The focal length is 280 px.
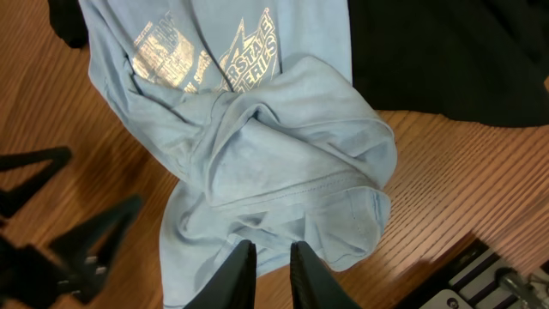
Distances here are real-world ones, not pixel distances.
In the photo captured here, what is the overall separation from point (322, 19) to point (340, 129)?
0.096 meters

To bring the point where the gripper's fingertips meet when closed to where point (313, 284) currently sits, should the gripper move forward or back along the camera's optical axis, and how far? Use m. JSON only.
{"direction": "back", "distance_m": 0.032}

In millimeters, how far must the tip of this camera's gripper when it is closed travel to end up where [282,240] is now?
186

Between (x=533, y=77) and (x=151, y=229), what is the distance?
0.391 meters

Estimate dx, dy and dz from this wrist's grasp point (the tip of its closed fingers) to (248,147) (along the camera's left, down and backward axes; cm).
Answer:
(2.1, -4.0, -15.3)

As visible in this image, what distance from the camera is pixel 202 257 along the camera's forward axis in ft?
1.061

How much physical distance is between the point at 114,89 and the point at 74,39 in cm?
7.1

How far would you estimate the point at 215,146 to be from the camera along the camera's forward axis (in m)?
0.250

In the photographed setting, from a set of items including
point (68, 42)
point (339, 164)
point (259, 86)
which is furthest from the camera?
point (68, 42)

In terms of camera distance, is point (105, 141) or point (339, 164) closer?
point (339, 164)

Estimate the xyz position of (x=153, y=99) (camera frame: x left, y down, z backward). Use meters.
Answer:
(0.121, -0.055, -0.282)

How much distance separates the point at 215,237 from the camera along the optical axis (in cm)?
31.7

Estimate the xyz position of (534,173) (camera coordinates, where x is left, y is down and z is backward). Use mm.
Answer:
(-247, 19, -259)

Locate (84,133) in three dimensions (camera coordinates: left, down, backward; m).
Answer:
(0.221, -0.023, -0.325)

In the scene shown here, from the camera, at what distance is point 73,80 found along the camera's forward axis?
0.318 m

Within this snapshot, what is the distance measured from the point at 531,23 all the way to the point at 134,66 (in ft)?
1.117

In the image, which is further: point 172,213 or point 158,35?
point 172,213

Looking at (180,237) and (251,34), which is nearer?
(251,34)

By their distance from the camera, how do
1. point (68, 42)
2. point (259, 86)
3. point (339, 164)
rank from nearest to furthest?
point (339, 164) < point (259, 86) < point (68, 42)

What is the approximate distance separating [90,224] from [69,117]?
0.186 m

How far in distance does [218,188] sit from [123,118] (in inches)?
5.55

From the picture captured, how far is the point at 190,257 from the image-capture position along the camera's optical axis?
0.326m

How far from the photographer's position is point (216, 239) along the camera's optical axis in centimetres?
31.7

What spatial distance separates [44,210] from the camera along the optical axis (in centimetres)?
34.9

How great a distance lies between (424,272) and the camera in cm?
28.7

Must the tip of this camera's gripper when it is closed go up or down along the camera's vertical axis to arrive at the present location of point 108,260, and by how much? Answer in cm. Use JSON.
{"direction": "down", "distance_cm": 5.5}

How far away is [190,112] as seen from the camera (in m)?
0.278
